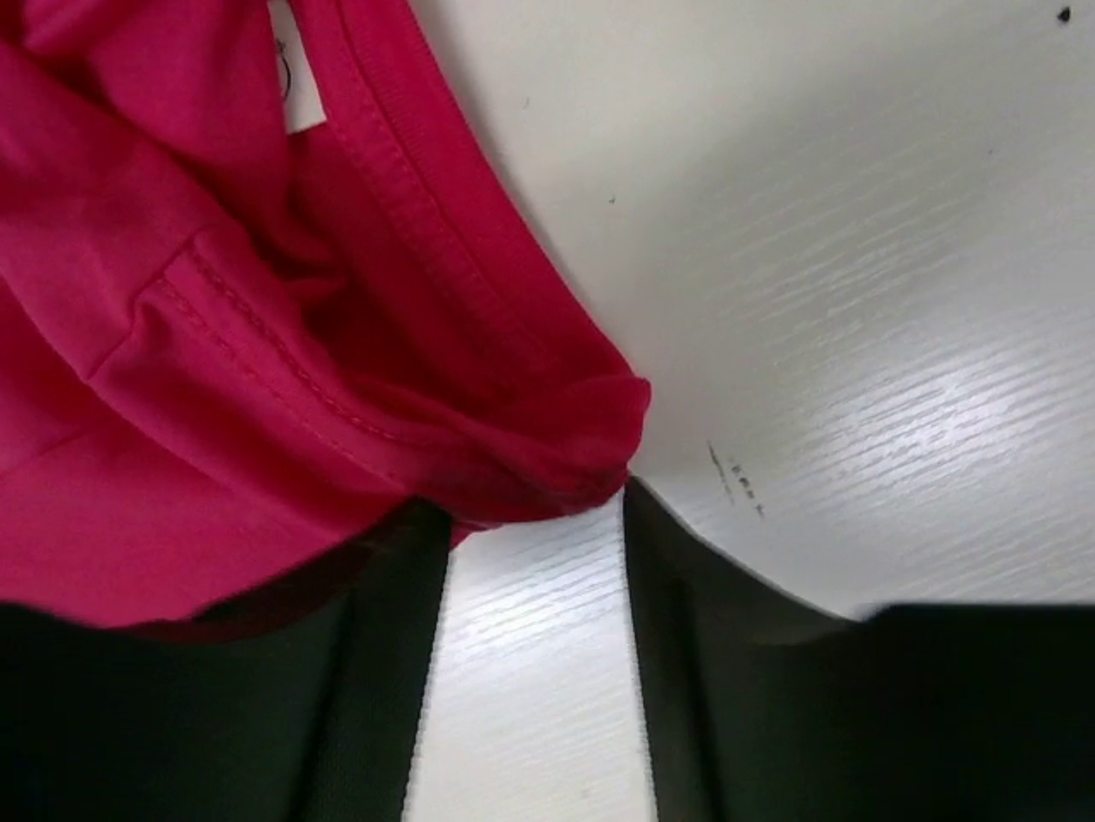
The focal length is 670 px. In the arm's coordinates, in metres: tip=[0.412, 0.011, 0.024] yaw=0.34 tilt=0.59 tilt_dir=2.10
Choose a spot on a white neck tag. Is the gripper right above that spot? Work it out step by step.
White neck tag: at (295, 69)
Going straight down, the gripper lands at: (536, 492)
Offset right in the picture: about -0.046 m
Offset up in the picture: about 0.088 m
Picture right, in the arm's axes = (cos(yaw), sin(yaw)) = (cos(0.34), sin(0.34)) = (0.943, 0.333)
Picture up, in the arm's axes = (-sin(yaw), cos(yaw)) = (-0.333, 0.943)
Move = offset right * picture right + offset up * picture up = -0.046 * (0.943, 0.333) + 0.088 * (-0.333, 0.943) = (-0.073, 0.068) m
Goal = tip + move = (0.412, 0.011) + (-0.073, 0.068) = (0.339, 0.079) m
Length of the move = sqrt((-0.073)^2 + 0.068^2) = 0.100 m
Lined up (within 0.02 m)? 0.100 >= 0.02, so no
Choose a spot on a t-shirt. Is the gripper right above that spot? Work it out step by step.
T-shirt: at (171, 343)
Going straight down, the gripper lands at: (536, 492)
Offset right in the picture: about -0.072 m
Offset up in the picture: about 0.035 m
Picture right, in the arm's axes = (cos(yaw), sin(yaw)) = (cos(0.34), sin(0.34)) = (0.943, 0.333)
Picture up, in the arm's axes = (-sin(yaw), cos(yaw)) = (-0.333, 0.943)
Move = offset right * picture right + offset up * picture up = -0.072 * (0.943, 0.333) + 0.035 * (-0.333, 0.943) = (-0.080, 0.009) m
Goal = tip + move = (0.412, 0.011) + (-0.080, 0.009) = (0.332, 0.020) m
Length of the move = sqrt((-0.080)^2 + 0.009^2) = 0.081 m
Lined up (within 0.02 m)? 0.081 >= 0.02, so no
